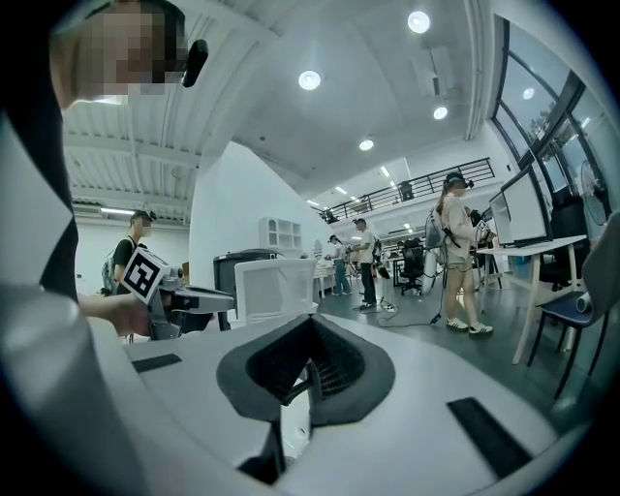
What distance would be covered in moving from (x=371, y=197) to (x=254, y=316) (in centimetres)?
635.7

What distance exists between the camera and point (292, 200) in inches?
152.33

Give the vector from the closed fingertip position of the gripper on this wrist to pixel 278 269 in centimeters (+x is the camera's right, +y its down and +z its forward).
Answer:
(-16.0, 8.3, 63.6)

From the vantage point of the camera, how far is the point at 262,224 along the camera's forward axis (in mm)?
2943

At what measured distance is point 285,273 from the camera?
76.9cm

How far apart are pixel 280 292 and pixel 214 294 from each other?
1.984ft

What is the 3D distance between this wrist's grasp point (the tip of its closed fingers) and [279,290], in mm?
718

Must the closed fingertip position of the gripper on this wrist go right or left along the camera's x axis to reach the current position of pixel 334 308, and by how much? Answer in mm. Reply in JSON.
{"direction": "right", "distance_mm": 460}

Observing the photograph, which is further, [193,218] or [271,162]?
[271,162]

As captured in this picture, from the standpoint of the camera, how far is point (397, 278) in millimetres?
3572

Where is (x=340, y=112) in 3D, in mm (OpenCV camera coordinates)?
(899, -3955, 3539)

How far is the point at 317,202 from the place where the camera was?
21.243ft

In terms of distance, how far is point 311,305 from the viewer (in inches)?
35.64

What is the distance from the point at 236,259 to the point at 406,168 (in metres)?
6.661

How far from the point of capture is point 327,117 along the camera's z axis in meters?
3.712

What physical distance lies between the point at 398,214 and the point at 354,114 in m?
3.744

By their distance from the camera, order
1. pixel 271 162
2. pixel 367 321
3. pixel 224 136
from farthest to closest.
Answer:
pixel 271 162, pixel 367 321, pixel 224 136

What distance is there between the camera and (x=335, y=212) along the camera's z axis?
6.708m

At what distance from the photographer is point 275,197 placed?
3414 millimetres

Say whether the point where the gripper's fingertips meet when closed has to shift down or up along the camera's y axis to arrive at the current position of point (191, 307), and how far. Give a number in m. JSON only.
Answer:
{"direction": "down", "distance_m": 0.045}

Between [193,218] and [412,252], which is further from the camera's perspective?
[412,252]

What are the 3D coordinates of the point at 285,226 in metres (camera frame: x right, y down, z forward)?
(-0.583, -0.395, 3.314)

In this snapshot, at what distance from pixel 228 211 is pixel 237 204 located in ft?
0.868

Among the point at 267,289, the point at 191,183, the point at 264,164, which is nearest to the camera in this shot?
the point at 267,289

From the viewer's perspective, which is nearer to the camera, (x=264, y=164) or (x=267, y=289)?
(x=267, y=289)

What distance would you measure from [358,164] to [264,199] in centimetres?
455.2

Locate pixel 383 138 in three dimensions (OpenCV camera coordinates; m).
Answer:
(2.665, -3.887, 4.414)
